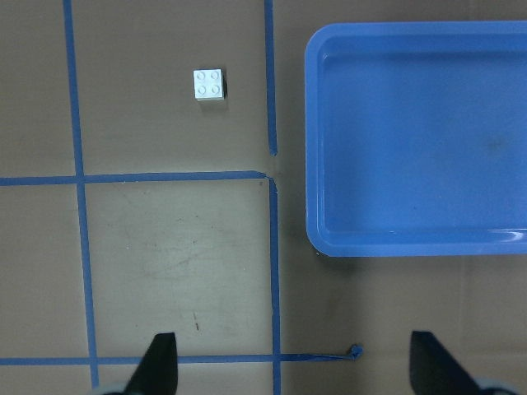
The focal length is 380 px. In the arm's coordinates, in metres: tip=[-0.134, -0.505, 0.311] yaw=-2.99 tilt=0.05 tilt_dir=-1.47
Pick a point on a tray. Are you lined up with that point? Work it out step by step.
Tray: at (416, 104)
Where the gripper would land: (277, 227)
Gap right in the image ≈ 0.171 m
Gap up in the image ≈ 0.148 m
Image right, in the arm's axes = (cos(yaw), sin(yaw)) = (cos(-2.99), sin(-2.99)) = (-0.989, -0.151)
Image up, in the arm's axes = (-sin(yaw), cos(yaw)) = (0.151, -0.989)
Move = gap right · image right + gap up · image up = 0.171 · (-0.989, -0.151) + 0.148 · (0.151, -0.989) = (-0.147, -0.172) m
Target = tip + move = (-0.134, -0.505) + (-0.147, -0.172) = (-0.281, -0.677) m
Length of the move = √((-0.147)² + (-0.172)²) = 0.226 m
Lined up (within 0.02 m)? 0.226 ≥ 0.02, so no
